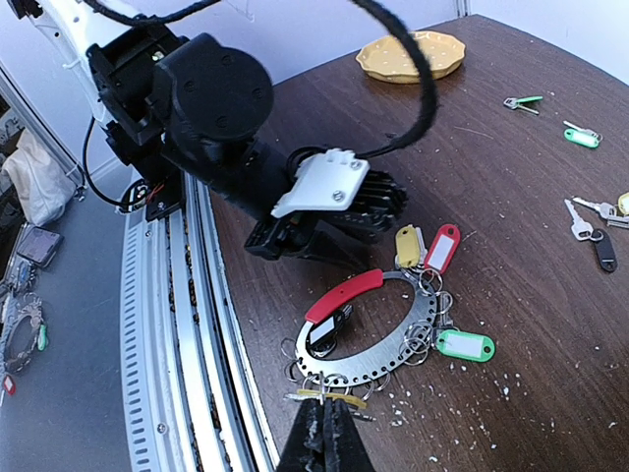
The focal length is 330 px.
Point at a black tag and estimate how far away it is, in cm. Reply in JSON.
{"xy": [605, 255], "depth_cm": 23.6}
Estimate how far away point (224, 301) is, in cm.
33.8
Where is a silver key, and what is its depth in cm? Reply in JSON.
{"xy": [582, 228], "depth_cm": 26.2}
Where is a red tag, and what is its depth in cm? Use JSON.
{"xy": [446, 241], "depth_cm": 29.1}
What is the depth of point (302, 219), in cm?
25.0
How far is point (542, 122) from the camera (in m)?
0.36
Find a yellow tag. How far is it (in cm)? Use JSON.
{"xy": [407, 241], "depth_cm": 31.2}
